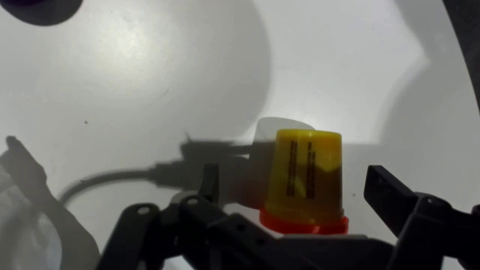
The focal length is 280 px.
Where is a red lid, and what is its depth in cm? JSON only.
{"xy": [284, 227], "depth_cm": 14.4}
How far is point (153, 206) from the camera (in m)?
0.111
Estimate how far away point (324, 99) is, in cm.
18.4
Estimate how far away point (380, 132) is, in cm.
19.2
